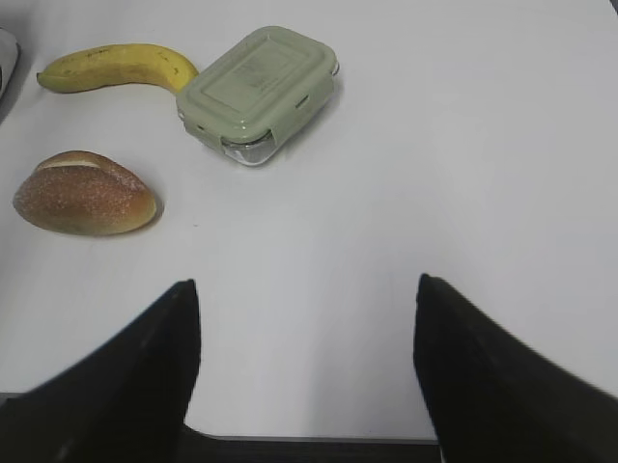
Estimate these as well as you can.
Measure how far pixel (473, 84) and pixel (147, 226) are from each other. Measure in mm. 341
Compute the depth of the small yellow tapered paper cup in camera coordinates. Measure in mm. not visible
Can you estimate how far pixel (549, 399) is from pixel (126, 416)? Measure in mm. 64
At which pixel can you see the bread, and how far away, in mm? (84, 194), 367 millimeters
